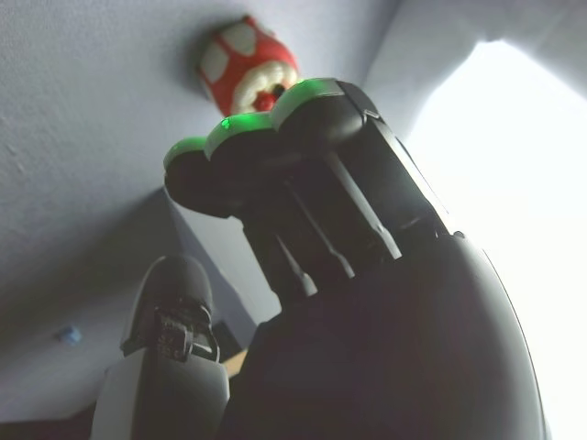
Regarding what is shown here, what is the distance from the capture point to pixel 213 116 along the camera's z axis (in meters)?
0.255

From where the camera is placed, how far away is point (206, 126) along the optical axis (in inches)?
10.20
